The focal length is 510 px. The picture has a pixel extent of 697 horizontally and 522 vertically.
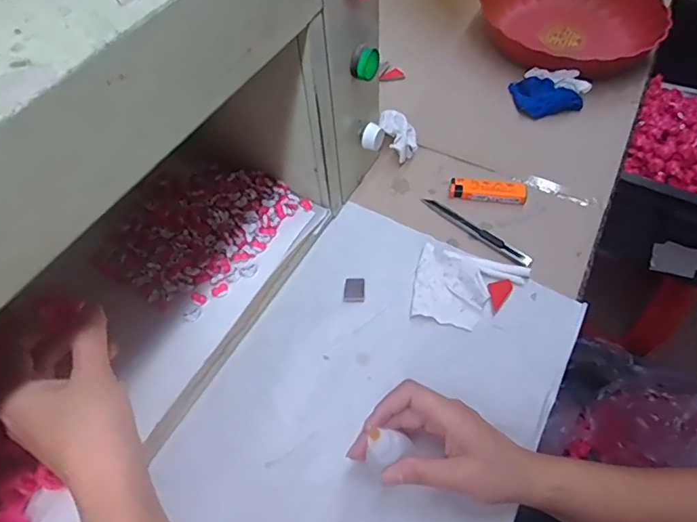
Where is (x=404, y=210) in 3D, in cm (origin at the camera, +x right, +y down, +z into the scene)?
(6.0, -5.3, 53.7)

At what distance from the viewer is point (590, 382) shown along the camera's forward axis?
1.060 metres

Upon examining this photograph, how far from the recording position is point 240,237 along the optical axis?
49.0 cm

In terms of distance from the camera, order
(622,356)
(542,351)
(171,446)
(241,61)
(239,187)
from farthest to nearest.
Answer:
1. (622,356)
2. (239,187)
3. (542,351)
4. (171,446)
5. (241,61)

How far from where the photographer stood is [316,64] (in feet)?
1.297

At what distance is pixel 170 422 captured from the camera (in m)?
0.406

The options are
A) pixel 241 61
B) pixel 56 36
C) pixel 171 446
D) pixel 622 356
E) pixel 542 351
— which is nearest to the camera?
pixel 56 36

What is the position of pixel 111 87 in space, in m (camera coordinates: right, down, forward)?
(-0.109, -0.080, 0.244)

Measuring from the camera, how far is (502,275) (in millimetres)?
478

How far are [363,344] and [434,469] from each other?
0.138 meters

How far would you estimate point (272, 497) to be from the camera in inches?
15.06

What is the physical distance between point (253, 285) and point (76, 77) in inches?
10.52

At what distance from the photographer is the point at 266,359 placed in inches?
17.29

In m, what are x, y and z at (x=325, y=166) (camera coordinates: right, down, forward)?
(-0.020, -0.087, 0.477)

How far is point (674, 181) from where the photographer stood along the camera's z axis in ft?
2.589

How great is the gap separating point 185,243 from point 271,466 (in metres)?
0.216

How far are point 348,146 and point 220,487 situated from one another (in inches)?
12.75

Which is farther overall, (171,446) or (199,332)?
(199,332)

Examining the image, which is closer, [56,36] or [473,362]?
[56,36]

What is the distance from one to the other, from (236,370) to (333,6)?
0.972ft

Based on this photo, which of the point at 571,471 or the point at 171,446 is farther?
the point at 171,446

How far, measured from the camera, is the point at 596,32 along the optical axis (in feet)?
2.338

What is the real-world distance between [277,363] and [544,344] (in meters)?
0.235
